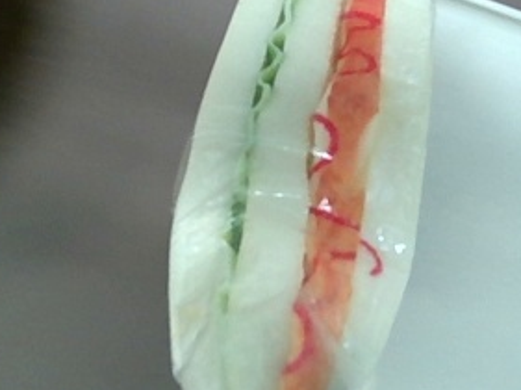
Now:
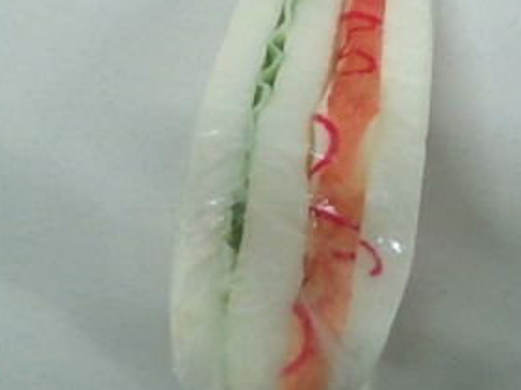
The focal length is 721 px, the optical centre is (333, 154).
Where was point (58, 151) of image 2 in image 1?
[456, 334]
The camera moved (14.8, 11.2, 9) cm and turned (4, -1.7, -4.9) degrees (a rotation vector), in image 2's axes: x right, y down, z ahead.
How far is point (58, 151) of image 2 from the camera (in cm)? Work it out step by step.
In image 1: (456, 334)
Lens distortion: small
Without the rotation = (456, 334) rotated by (-4, 1.7, 4.9) degrees = (462, 401)
Shift in x = 462 − 58 = 404 px
Pixels from centre = 462 − 333 = 129 px
Depth = (focal length × move right − pixels from centre × move ahead) ÷ shift = (721 × 14.8 − 129 × 9) ÷ 404 = (10670.8 − 1161) ÷ 404 = 9509.8 ÷ 404 = 23.5 cm
